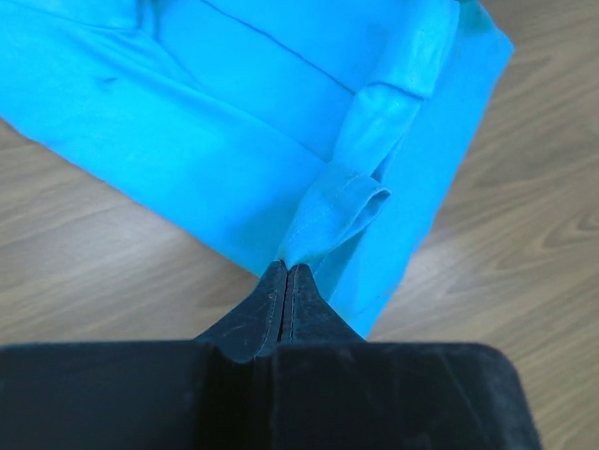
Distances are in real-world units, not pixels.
dist the spot at 313,282 to the spot at 534,258? Answer: They're about 0.256 m apart.
From where this photo was taken, how far away is the spot at 43,147? Answer: Around 0.236 m.
How far does the spot at 520,132 lie from the point of view of this shot? Answer: I'd say 0.297 m.
